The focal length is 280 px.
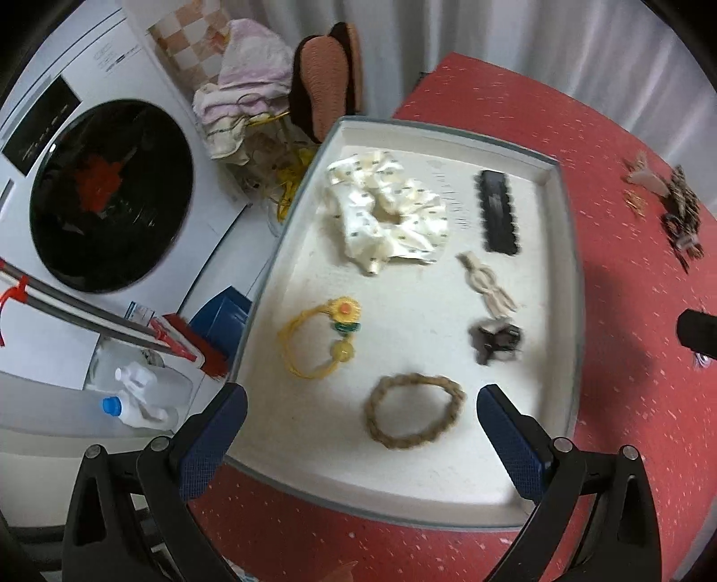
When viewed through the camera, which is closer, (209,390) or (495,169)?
(495,169)

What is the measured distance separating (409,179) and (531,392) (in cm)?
17.4

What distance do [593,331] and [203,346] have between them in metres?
0.751

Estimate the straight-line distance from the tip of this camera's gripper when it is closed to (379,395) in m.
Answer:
0.048

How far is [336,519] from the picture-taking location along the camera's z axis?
15.0 cm

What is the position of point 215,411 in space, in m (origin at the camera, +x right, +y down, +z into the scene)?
(-0.050, 0.036, 0.082)

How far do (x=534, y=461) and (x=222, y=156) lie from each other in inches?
24.58

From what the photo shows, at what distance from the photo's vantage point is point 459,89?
27.8cm

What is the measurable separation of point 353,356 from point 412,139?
0.198 m

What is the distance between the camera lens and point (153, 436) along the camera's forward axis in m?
0.605

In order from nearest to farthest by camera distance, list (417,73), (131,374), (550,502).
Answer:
1. (550,502)
2. (417,73)
3. (131,374)

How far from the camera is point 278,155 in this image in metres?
0.847

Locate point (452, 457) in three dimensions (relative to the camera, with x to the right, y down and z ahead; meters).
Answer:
(0.059, 0.098, 0.155)

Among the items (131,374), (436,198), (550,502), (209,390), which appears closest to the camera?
(550,502)

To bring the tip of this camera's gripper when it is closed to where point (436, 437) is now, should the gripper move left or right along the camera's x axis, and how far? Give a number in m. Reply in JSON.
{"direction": "right", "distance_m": 0.048}

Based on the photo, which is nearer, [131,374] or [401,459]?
[401,459]

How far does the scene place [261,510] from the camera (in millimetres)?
156

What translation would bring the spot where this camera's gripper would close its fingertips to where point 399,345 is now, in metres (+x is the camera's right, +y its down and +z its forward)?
(0.025, -0.010, 0.049)

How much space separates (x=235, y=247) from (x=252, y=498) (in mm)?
889

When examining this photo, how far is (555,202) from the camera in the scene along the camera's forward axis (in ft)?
0.619

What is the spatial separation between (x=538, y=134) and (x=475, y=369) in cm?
29.9

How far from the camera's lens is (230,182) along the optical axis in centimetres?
77.7

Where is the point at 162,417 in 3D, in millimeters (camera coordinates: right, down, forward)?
(-630, 349, 664)

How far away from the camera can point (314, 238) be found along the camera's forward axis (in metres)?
0.213

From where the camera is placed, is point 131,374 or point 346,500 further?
point 131,374

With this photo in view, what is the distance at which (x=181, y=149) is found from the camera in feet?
1.751

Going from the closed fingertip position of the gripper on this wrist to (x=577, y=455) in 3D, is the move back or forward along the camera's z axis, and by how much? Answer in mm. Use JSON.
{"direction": "back", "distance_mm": 76}
